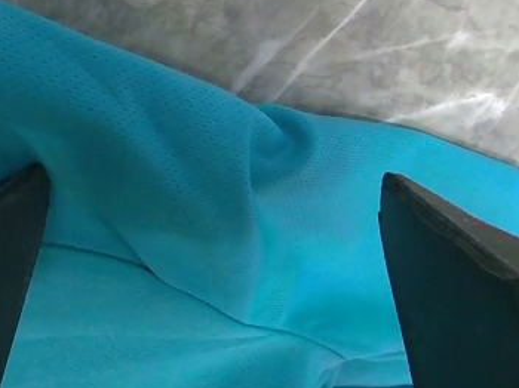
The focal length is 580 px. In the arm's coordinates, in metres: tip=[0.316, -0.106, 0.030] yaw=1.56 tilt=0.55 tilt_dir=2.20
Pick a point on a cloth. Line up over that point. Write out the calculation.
Cloth: at (211, 322)
Going straight down, the gripper lands at: (198, 166)
Gap right in the picture ≈ 0.002 m
Gap up in the picture ≈ -0.064 m
Picture right, in the arm's axes = (cos(yaw), sin(yaw)) = (cos(1.56), sin(1.56)) = (0.011, 1.000)
Picture up, in the arm's axes = (-sin(yaw), cos(yaw)) = (-1.000, 0.011)
Move = gap right × picture right + gap up × picture up = 0.002 × (0.011, 1.000) + (-0.064) × (-1.000, 0.011) = (0.064, 0.001) m
Goal = tip + move = (0.316, -0.106) + (0.064, 0.001) = (0.380, -0.105) m
Distance to move = √(0.064² + 0.001²) = 0.064 m
Lined up before the move (within 0.02 m)? 0.064 ≥ 0.02, so no
